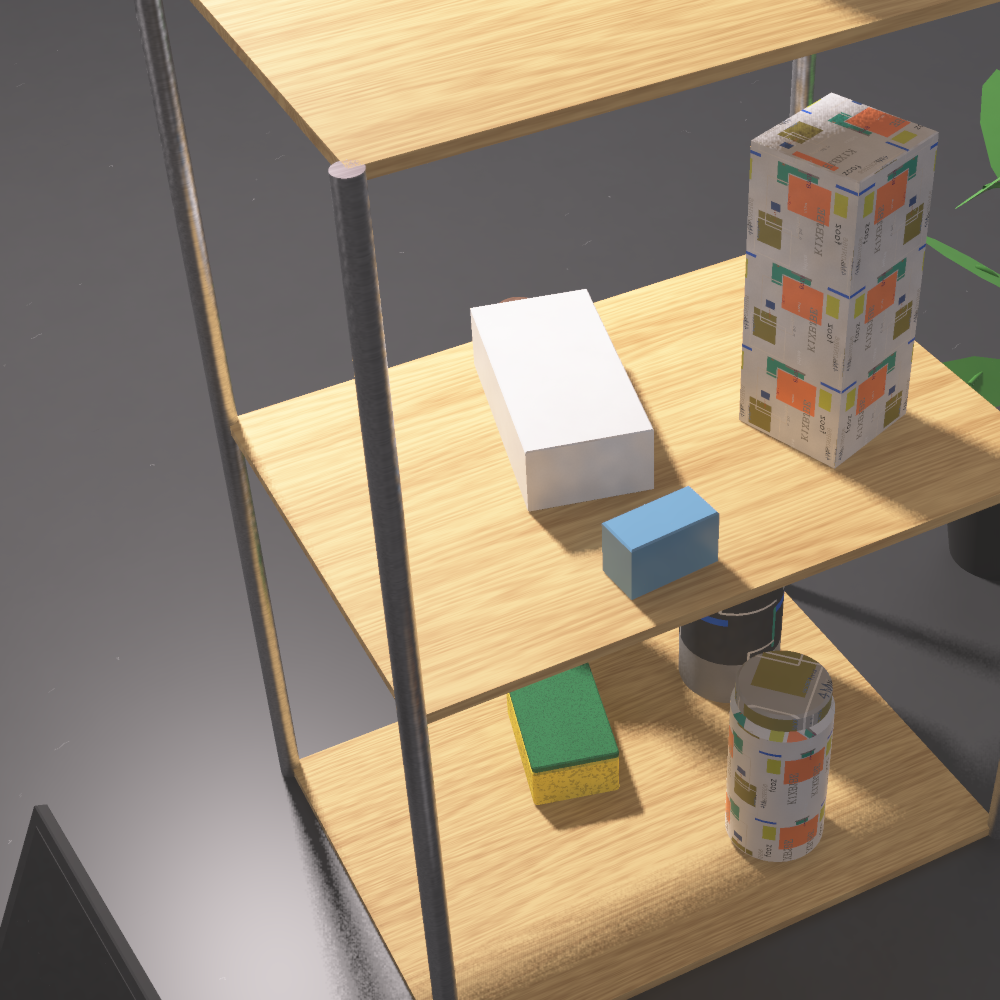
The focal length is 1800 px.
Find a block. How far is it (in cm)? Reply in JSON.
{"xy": [660, 542], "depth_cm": 95.9}
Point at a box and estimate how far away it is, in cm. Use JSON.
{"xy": [562, 400], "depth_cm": 104.2}
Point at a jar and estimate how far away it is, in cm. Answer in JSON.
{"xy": [779, 755], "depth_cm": 115.3}
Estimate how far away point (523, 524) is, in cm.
102.7
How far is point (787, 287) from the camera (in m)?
1.005
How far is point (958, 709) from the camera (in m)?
1.338
